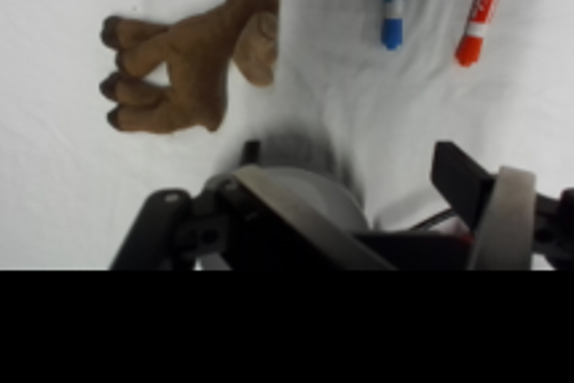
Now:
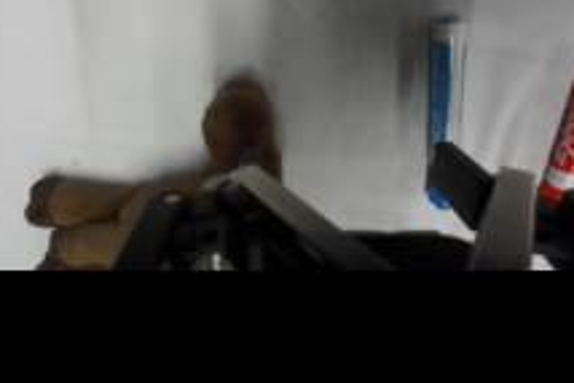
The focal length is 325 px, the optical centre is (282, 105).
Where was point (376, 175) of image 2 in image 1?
[346, 26]
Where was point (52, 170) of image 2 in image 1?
[117, 13]
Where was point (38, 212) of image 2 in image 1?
[110, 35]
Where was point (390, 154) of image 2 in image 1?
[356, 10]
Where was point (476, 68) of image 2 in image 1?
out of view
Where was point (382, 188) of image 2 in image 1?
[349, 37]
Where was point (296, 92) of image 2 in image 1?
out of view
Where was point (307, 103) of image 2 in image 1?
out of view
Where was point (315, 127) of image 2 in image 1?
out of view
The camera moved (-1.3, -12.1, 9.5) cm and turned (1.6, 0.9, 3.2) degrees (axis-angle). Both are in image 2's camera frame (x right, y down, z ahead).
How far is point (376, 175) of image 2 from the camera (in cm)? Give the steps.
In image 1: (346, 26)
Lens distortion: small
With the camera's turn undone = (346, 26) rotated by (-1.6, -0.9, -3.2) degrees = (336, 32)
Shift in y = 32 - 175 = -143 px
Pixels from centre = 32 - 105 = -73 px
Depth = (focal length · move down - pixels from centre · move ahead) / shift = (325 · (-12.1) - (-73) · 9.5) / (-143) = (-3932.5 - (-693.5)) / (-143) = -3239 / (-143) = 22.7 cm
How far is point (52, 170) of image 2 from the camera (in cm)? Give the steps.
In image 1: (117, 13)
Lens distortion: small
With the camera's turn undone = (117, 13) rotated by (-1.6, -0.9, -3.2) degrees = (107, 31)
Shift in y = 31 - 170 = -139 px
Pixels from centre = 31 - 105 = -74 px
Depth = (focal length · move down - pixels from centre · move ahead) / shift = (325 · (-12.1) - (-74) · 9.5) / (-139) = (-3932.5 - (-703)) / (-139) = -3229.5 / (-139) = 23.2 cm
